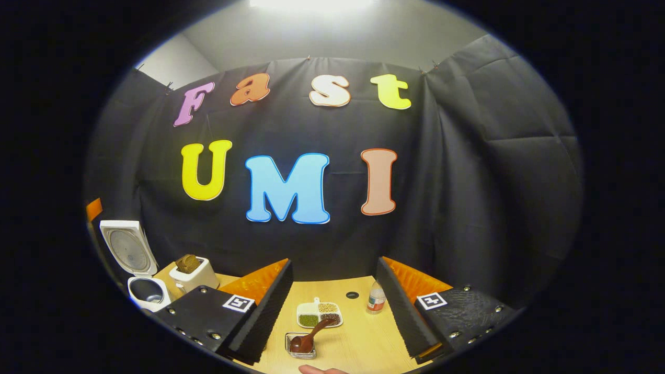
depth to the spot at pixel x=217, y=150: 607 millimeters
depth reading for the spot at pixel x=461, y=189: 554 millimeters
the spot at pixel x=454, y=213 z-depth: 566 millimeters
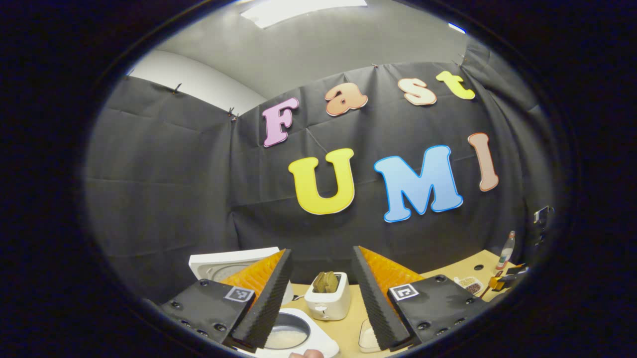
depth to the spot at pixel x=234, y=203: 952 millimeters
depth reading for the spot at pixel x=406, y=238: 602 millimeters
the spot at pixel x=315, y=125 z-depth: 864 millimeters
